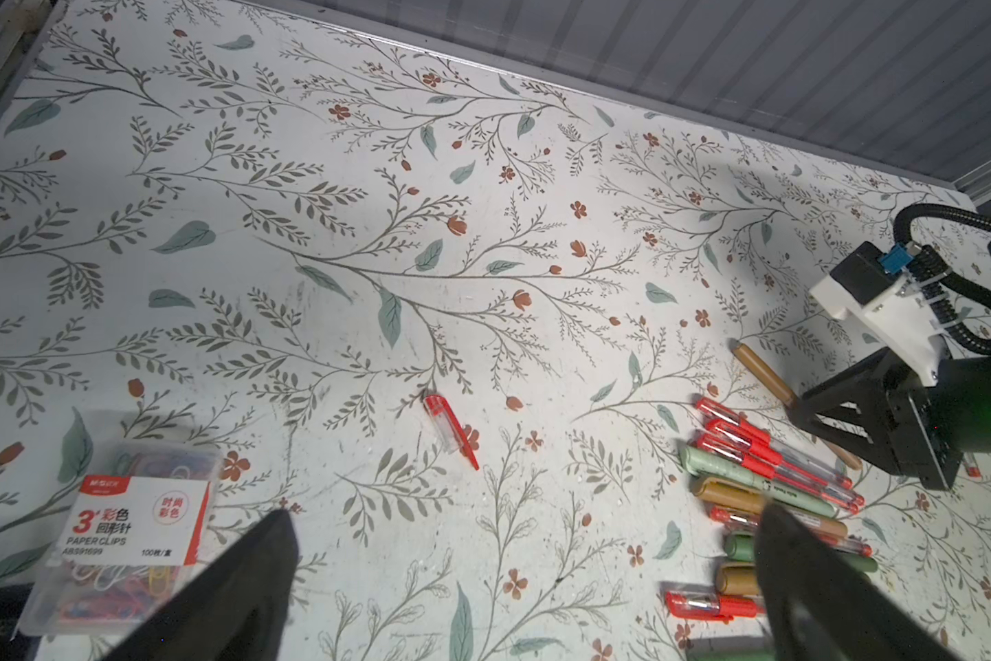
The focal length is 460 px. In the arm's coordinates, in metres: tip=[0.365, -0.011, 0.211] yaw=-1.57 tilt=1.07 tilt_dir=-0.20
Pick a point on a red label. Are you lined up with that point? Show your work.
Red label: pixel (103, 486)
Where the gripper would land if lowered straight down: (399, 561)
Error right in the picture ≈ -0.135 m
Error up in the picture ≈ 0.024 m
Picture right, in the arm's axes = (cos(yaw), sin(yaw)) = (cos(-1.57), sin(-1.57)) = (0.001, -1.000)
Picture up, in the arm's axes = (-sin(yaw), cos(yaw)) = (1.000, 0.001)
Move = error right * picture right + error up * picture up = -0.135 * (0.001, -1.000) + 0.024 * (1.000, 0.001) = (0.024, 0.135) m
Target = tip + move = (0.365, -0.011) + (0.024, 0.135) = (0.389, 0.124) m
Length of the move = sqrt(0.024^2 + 0.135^2) = 0.137 m
Lined up (within 0.02 m)? 0.137 >= 0.02, so no
